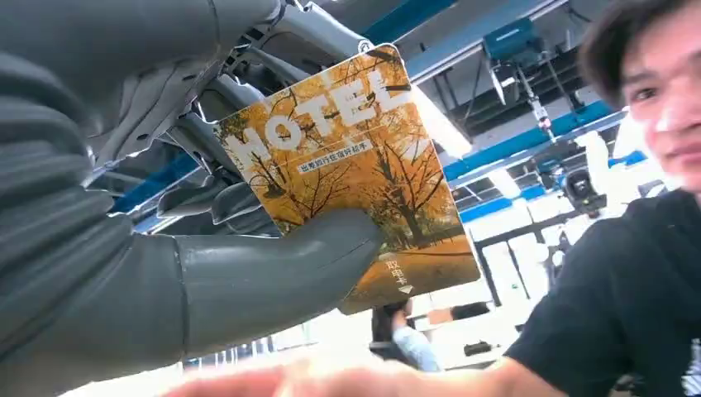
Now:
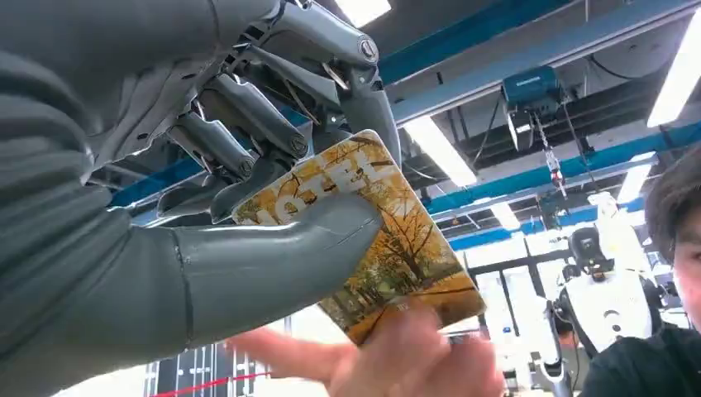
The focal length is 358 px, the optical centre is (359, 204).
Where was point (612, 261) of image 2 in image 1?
[604, 197]
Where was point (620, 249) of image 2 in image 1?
[612, 184]
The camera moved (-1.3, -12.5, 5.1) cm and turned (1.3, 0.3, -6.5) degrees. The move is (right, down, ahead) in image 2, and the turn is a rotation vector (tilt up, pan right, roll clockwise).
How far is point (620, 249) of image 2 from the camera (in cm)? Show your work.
In image 1: (612, 184)
Lens distortion: small
Corrected for the turn = (612, 184) rotated by (-1.3, -0.3, 6.5) degrees = (609, 221)
Parallax in y = 221 - 249 = -28 px
Pixels from centre = 221 - 204 = 17 px
Depth = (focal length · move down - pixels from centre · move ahead) / parallax = (358 · (-12.5) - 17 · 5.1) / (-28) = (-4475 - 86.7) / (-28) = -4561.7 / (-28) = 162.9 cm
